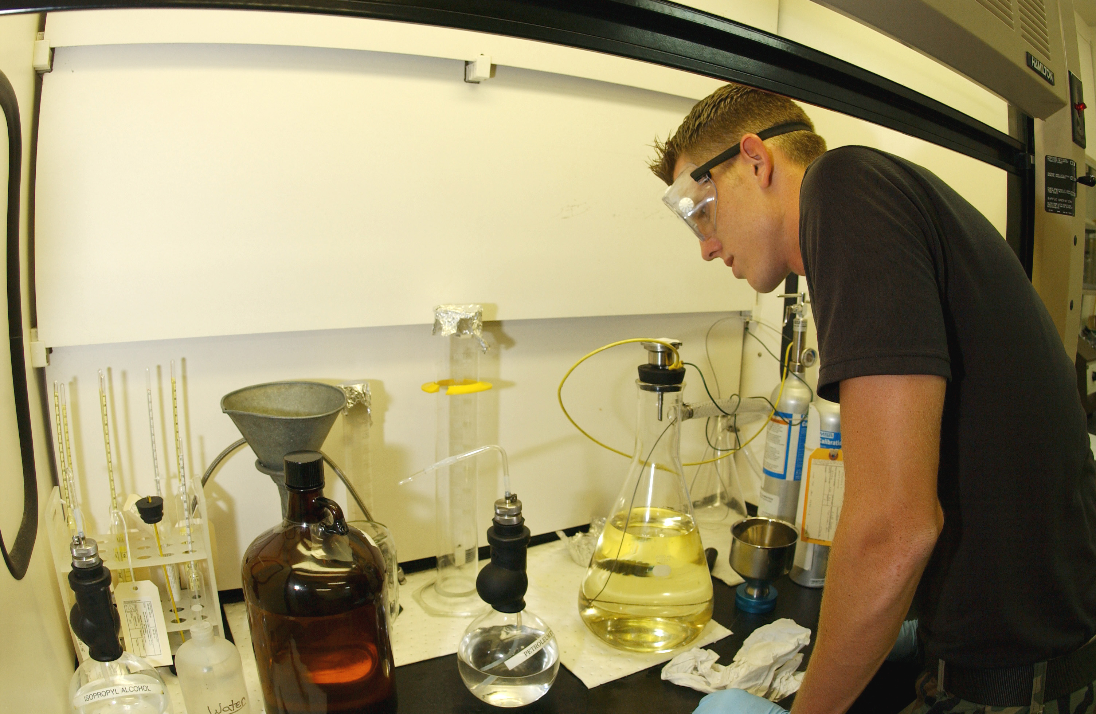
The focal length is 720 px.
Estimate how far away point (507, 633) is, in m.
0.855
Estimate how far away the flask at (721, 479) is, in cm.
148.4
